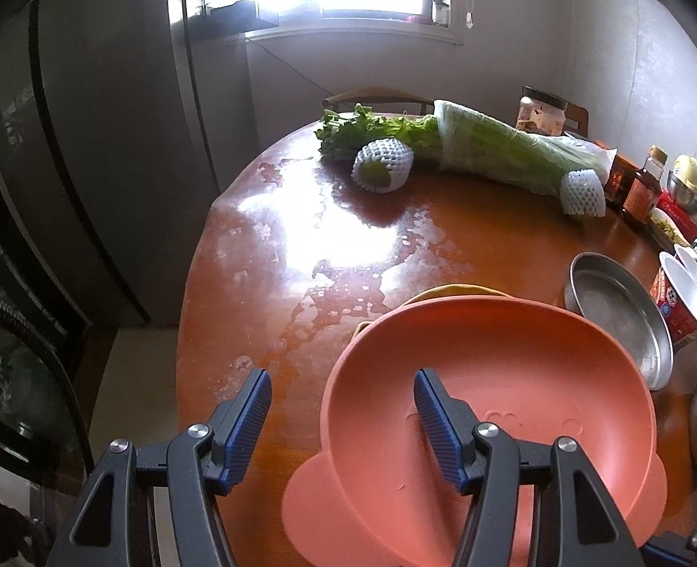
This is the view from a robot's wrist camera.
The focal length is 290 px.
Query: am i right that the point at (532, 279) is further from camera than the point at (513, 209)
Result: No.
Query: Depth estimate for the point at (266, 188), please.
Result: 0.290m.
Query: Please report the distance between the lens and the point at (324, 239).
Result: 0.227m.
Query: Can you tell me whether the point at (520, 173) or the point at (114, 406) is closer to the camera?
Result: The point at (520, 173).
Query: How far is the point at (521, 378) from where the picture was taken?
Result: 0.120m.
